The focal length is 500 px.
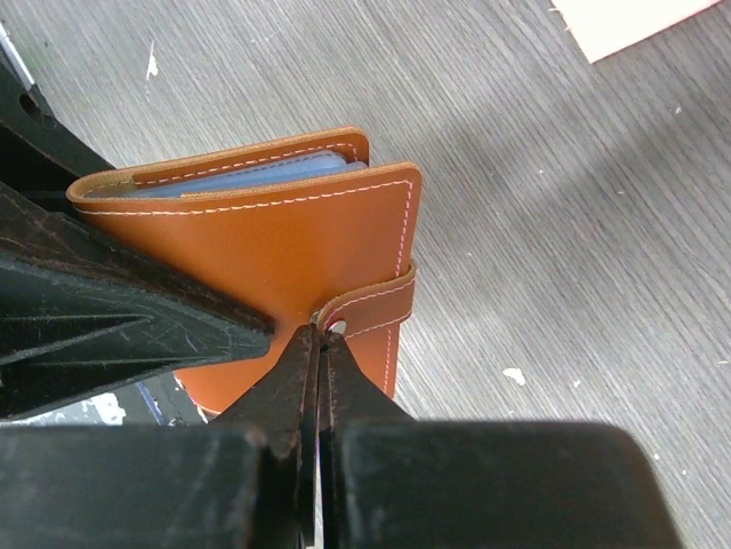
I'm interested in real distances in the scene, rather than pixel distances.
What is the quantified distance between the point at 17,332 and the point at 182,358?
0.042m

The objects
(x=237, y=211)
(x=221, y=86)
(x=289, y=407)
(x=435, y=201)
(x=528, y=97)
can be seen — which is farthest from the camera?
(x=221, y=86)

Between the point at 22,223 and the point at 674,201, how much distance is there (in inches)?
8.75

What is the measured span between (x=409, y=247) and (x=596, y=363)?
0.141 meters

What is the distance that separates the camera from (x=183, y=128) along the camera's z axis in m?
0.301

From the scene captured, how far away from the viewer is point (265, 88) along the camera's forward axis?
10.68 inches

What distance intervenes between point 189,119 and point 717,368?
29.9 cm

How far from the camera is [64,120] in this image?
1.131 ft

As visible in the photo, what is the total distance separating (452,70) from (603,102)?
0.065 m

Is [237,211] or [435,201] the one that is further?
[435,201]

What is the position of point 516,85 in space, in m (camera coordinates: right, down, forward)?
(0.065, -0.082, 0.220)

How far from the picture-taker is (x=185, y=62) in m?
0.290

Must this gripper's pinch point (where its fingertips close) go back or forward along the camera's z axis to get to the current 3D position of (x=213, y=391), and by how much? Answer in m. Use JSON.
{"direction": "forward", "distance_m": 0.019}

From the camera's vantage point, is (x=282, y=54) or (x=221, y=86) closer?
(x=282, y=54)

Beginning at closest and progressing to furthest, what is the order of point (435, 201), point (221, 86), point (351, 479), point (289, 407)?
point (351, 479) < point (289, 407) < point (435, 201) < point (221, 86)

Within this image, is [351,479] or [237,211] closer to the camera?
[351,479]

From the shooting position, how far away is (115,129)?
1.066 ft

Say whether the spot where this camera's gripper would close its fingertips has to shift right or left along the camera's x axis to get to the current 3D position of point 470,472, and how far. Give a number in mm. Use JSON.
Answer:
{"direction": "right", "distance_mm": 21}

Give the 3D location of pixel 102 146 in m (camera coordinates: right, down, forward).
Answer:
(-0.185, -0.089, 0.334)

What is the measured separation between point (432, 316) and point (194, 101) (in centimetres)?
19.0

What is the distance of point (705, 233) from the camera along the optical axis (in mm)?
203

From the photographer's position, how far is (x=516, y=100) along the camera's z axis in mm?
221

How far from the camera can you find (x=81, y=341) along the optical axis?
0.119 metres

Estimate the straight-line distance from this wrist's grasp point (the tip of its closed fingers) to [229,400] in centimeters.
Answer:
4.8

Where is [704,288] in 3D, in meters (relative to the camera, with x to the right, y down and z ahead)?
(0.136, 0.006, 0.207)

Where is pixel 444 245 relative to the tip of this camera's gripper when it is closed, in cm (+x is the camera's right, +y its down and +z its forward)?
(5.3, -3.4, 9.9)

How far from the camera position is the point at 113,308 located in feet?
0.386
